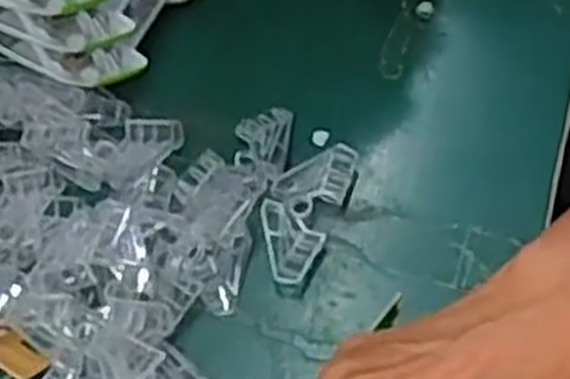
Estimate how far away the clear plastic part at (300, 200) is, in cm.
42.3
